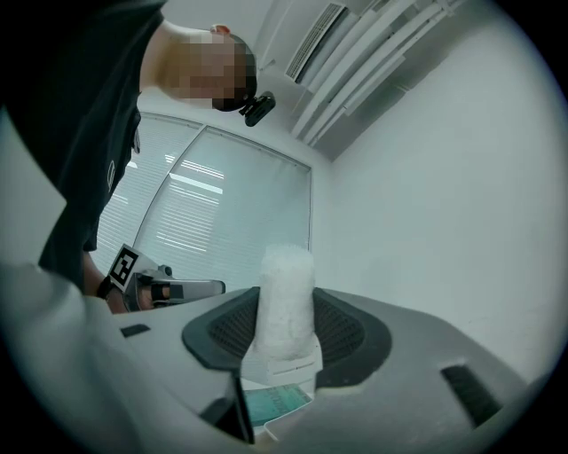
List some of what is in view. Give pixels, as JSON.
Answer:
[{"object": "cylinder", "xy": [287, 301]}]

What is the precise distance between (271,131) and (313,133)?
504mm

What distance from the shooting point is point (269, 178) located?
1101 mm

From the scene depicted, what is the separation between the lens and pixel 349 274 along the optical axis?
897 millimetres

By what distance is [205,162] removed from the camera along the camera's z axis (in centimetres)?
89.9

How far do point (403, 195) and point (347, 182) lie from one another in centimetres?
62.8

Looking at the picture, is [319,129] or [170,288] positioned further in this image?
[319,129]

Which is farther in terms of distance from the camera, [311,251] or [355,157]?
[355,157]

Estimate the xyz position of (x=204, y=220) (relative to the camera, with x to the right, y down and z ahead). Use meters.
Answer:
(-0.501, -0.022, 0.766)

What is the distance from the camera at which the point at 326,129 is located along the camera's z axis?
4.378ft

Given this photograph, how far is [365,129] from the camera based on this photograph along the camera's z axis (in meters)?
1.159

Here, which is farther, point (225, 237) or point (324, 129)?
point (324, 129)

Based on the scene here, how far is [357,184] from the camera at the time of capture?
111.3cm

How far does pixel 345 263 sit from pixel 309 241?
1.101ft

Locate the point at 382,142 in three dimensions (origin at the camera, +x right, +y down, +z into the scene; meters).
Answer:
(0.857, -0.720, 0.918)

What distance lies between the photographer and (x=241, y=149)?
1095 millimetres

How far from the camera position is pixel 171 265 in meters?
0.599

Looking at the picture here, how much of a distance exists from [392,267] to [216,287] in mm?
865
